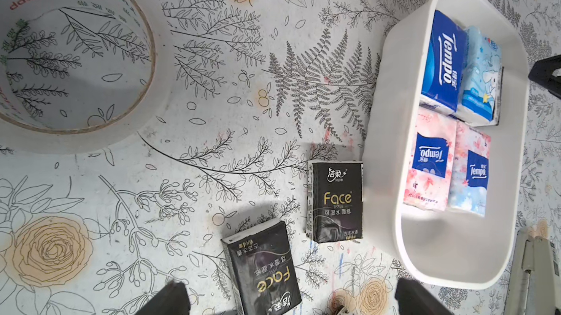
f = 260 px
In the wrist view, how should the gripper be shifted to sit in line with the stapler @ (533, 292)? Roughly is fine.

Right: 336 mm; down: 235 mm

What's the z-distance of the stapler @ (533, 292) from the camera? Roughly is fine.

350 mm

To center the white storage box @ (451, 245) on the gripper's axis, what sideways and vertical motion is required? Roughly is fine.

Right: 184 mm; down: 134 mm

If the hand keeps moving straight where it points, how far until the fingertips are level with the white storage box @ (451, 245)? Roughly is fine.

147 mm

